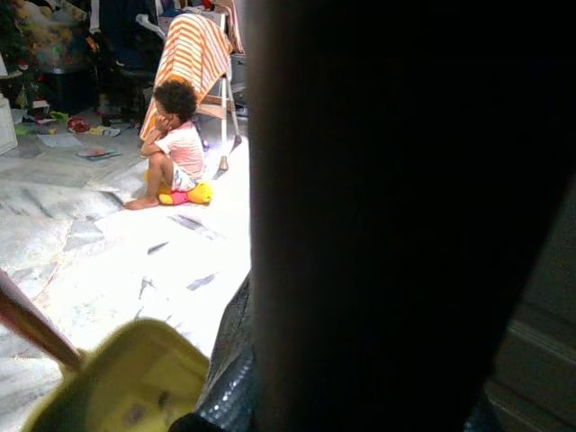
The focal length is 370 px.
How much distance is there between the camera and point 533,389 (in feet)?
1.33

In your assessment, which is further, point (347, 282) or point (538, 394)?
point (538, 394)

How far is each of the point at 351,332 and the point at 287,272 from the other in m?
0.02

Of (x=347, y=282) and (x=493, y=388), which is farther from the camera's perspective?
(x=493, y=388)

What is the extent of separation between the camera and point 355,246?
61 millimetres

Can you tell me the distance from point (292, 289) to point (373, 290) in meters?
0.01

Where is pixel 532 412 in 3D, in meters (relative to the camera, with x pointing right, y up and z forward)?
(0.276, -0.223, 0.414)

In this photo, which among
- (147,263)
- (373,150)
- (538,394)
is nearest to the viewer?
(373,150)

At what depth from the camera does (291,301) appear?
2.70 inches

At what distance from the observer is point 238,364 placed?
78 mm

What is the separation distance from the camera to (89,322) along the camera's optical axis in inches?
42.09

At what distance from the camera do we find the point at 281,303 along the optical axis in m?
0.07

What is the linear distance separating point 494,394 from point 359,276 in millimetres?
485

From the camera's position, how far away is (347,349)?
66 millimetres

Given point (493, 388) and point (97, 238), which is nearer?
point (493, 388)

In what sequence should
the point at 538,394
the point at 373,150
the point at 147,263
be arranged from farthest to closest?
the point at 147,263, the point at 538,394, the point at 373,150

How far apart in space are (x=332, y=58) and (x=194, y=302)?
1.22 m

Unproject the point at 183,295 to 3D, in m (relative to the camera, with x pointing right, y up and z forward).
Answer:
(-0.342, -0.270, 1.212)

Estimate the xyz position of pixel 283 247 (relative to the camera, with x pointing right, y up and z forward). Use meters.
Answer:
(-0.001, -0.006, 0.067)

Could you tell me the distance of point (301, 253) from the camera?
0.07 metres

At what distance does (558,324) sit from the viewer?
0.37 metres
